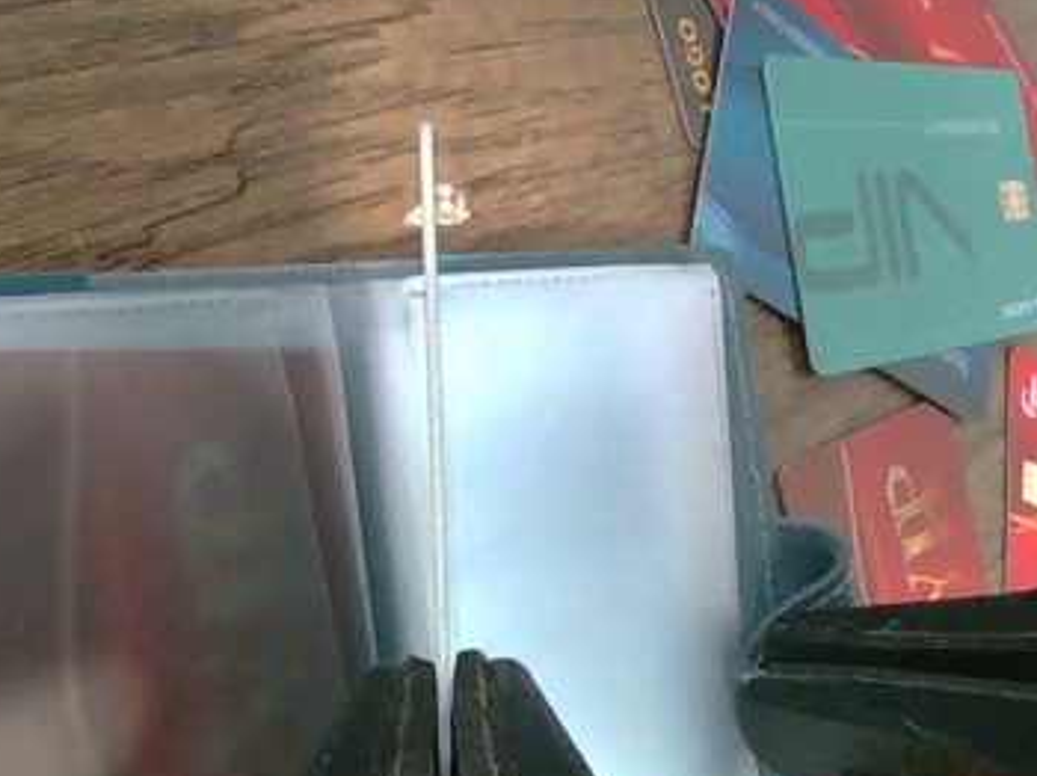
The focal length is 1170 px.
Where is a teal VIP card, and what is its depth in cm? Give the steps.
Location: (911, 173)
Edges: (890, 63), (935, 349)
Span in pixels = √((935 − 890)² + (349 − 63)²) = 290 px
Real span ≈ 5.4 cm
Distance from the camera = focal length × real span ÷ span in pixels = 1170 × 5.4 ÷ 290 = 21.8 cm
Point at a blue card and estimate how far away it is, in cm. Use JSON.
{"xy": [739, 194], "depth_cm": 18.5}
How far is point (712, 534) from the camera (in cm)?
15.7
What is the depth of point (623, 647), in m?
0.145
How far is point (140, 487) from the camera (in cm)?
10.1
